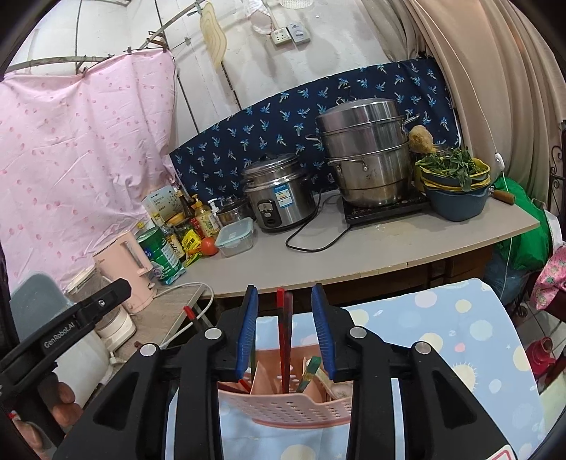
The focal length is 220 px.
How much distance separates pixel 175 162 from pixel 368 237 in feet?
3.495

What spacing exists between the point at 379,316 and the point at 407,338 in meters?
0.081

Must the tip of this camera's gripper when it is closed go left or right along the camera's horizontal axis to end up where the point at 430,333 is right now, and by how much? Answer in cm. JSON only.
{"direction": "right", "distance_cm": 25.4}

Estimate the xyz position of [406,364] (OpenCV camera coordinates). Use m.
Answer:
(0.045, 0.046, 0.061)

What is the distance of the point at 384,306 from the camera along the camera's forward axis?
1.302 ft

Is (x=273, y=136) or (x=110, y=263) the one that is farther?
(x=273, y=136)

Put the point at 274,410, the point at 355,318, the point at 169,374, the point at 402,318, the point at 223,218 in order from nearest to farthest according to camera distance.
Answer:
1. the point at 169,374
2. the point at 274,410
3. the point at 402,318
4. the point at 355,318
5. the point at 223,218

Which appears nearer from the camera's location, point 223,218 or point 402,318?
point 402,318

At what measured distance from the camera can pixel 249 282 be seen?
59.5 cm

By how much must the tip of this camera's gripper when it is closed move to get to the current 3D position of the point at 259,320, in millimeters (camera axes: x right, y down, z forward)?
(-63, 163, 374)

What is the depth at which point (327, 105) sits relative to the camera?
0.805 m

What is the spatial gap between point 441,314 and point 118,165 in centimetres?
123.4

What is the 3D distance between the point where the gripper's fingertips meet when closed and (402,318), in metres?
0.335

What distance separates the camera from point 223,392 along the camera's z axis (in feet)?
0.656

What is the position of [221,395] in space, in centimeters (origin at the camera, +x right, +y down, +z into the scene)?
(-7.8, 19.4, 21.2)

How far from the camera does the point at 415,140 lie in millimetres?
601

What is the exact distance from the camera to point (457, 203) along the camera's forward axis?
17.41 inches

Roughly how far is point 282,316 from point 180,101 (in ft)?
4.290

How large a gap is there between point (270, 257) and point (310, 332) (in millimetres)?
312

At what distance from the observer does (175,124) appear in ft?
3.438

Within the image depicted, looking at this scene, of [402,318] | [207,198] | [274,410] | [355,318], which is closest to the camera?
[274,410]

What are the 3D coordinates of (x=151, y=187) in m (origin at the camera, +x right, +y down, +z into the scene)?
(-0.691, -0.260, 0.965)

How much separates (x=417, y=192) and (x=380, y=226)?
0.188 m

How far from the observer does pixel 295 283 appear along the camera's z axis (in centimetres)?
52.8

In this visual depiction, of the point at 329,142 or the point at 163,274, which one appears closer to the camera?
the point at 329,142

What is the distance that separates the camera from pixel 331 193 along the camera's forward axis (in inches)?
40.55

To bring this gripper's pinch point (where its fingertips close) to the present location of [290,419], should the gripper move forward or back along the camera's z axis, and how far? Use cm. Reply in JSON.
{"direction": "forward", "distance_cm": 9.3}
